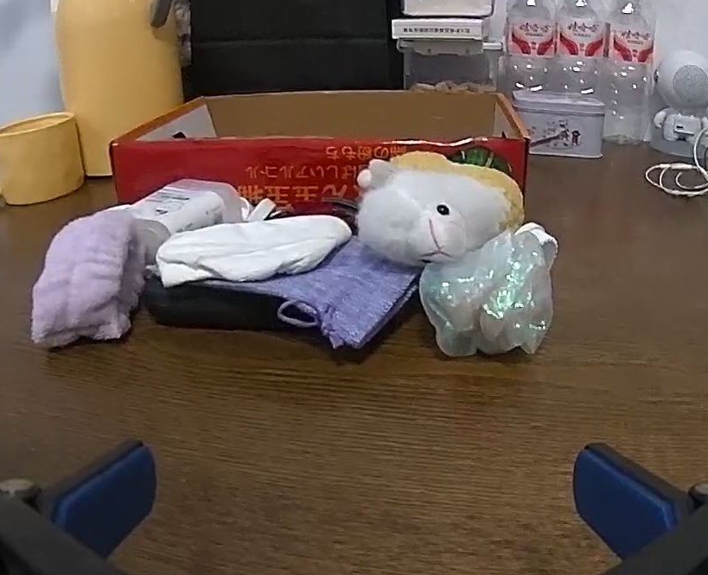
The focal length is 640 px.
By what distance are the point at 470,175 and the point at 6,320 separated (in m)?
0.30

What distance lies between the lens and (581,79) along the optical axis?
0.71 m

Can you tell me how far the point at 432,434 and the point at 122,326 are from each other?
0.18m

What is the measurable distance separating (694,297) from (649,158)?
0.36 meters

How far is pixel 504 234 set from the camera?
1.001ft

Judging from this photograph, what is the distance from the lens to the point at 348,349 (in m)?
0.33

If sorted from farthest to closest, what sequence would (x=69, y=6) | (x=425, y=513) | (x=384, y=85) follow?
(x=384, y=85), (x=69, y=6), (x=425, y=513)

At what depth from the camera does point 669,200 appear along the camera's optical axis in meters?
0.54

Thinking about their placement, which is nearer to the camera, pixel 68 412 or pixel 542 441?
pixel 542 441

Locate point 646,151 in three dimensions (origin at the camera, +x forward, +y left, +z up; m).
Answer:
(0.699, -0.347, 0.162)

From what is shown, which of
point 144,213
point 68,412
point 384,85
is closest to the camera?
point 68,412

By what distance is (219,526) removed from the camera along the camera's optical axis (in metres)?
0.22

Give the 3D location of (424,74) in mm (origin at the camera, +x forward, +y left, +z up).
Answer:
(692, -78, 239)

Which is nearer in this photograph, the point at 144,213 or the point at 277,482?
the point at 277,482

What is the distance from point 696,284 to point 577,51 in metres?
0.42

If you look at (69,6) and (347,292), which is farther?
(69,6)

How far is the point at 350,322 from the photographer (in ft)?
1.00

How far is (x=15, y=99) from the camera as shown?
0.96 metres

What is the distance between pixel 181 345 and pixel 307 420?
0.320 ft

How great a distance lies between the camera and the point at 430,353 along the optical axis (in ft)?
1.06

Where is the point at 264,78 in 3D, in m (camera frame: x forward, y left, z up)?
(0.739, 0.108, 0.251)

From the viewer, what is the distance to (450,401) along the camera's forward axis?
0.934 feet

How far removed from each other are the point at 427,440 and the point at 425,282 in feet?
0.27
